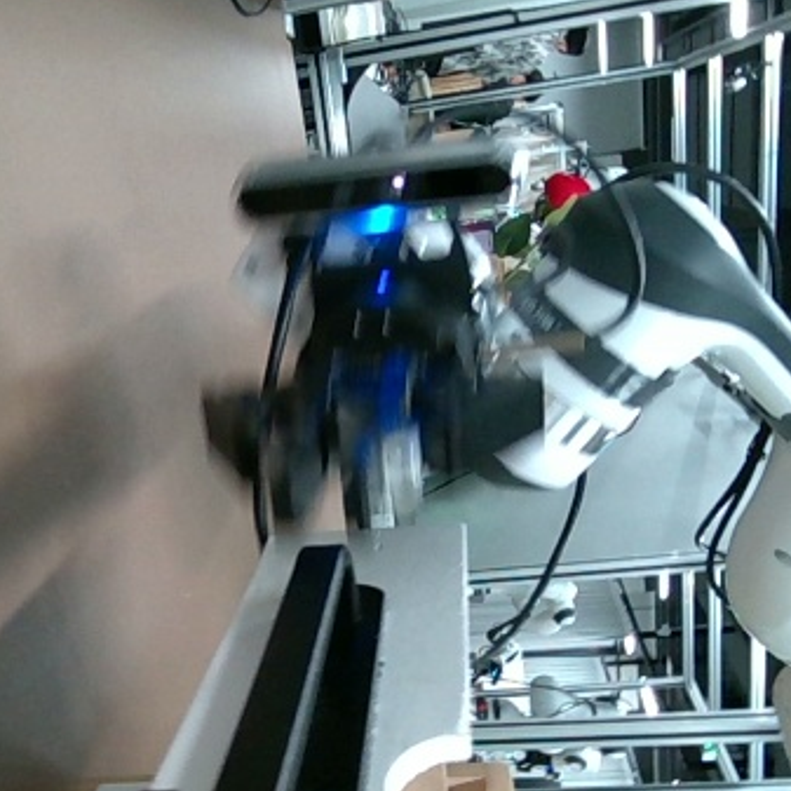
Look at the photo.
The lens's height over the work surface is 0.207 meters.
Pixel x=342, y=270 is 0.165 meters above the work surface.
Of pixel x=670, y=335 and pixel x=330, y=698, pixel x=670, y=335 is higher.
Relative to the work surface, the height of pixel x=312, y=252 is 0.154 meters.
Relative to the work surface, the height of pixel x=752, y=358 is 0.351 meters.
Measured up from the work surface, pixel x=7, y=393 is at 0.000 meters.
